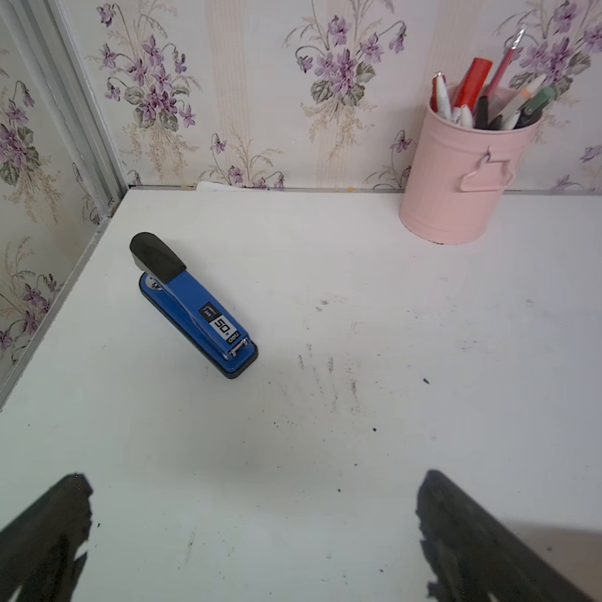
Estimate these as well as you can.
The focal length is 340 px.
- Do I correct left or right to get aligned with the blue stapler?
- left
- How far is the blue stapler in front of your fingers, counting only the direction they point? I need it in centimetres. Round it.
- about 19 cm
